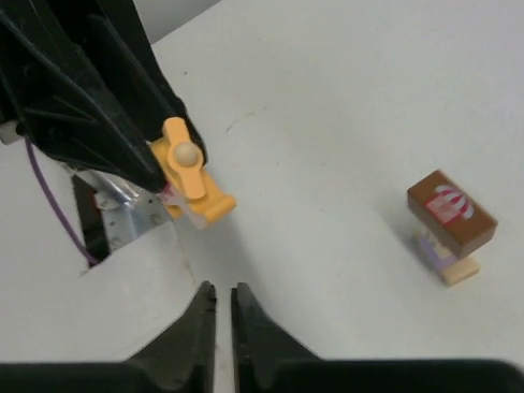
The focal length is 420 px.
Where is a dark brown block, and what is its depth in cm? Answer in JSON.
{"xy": [463, 227], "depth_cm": 29.2}
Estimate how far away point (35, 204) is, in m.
0.627
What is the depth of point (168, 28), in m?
0.765
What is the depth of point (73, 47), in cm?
16.3
